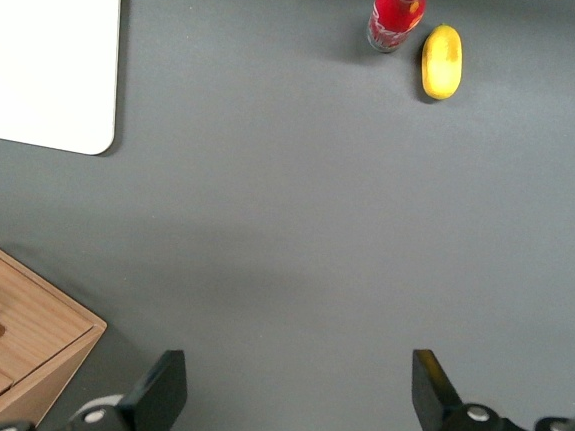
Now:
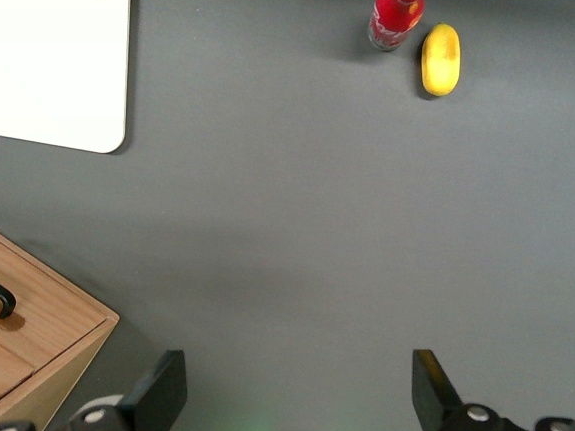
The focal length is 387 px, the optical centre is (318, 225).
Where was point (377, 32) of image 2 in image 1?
[376, 32]
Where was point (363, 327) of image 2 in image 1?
[359, 337]
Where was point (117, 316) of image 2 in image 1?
[104, 324]
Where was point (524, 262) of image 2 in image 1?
[526, 271]
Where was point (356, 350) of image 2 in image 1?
[352, 361]
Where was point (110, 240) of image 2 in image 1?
[98, 245]
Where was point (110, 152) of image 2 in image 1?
[99, 154]
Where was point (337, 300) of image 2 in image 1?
[333, 309]
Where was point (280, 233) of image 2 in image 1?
[274, 239]
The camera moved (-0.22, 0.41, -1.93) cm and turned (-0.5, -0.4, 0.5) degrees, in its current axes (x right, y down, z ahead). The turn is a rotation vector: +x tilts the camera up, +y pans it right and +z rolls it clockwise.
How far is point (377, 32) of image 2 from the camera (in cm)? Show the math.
In image 1: (376, 32)
Lens distortion: small
Without the rotation = (376, 32) rotated by (0.5, 0.4, -0.5) degrees = (377, 27)
Shift in y = 27 − 32 = -5 px, too small to triangulate
Depth by eye ≈ 45.7 cm
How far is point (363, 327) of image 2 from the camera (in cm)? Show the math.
In image 1: (359, 337)
Lens distortion: small
Without the rotation = (359, 337) rotated by (0.5, 0.4, -0.5) degrees = (363, 333)
Shift in y = 333 − 327 = 6 px, too small to triangulate
Depth by eye ≈ 61.7 cm
